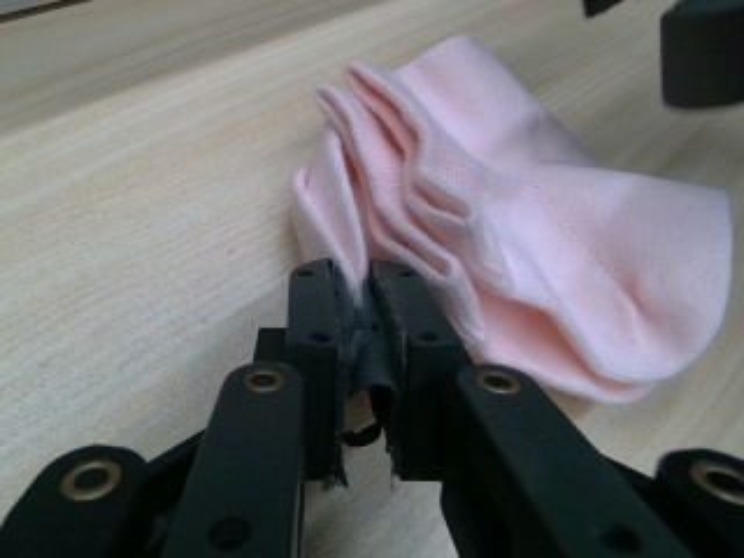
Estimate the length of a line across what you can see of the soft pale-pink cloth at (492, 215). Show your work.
Physical size ≈ 8.9 cm
Edges: (326, 114), (705, 345)
Apparent size = sqrt((705 - 326)^2 + (345 - 114)^2) = 444 px
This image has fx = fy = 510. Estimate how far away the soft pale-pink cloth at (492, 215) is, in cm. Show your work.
Depth = focal length * physical size / apparent size = 510 * 8.9 / 444 = 10.2 cm
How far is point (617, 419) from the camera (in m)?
0.119
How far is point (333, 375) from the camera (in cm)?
7.0
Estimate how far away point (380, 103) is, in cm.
11.1
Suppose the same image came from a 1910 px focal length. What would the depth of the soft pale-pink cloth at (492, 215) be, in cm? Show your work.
Depth = focal length * physical size / apparent size = 1910 * 8.9 / 444 = 38.3 cm
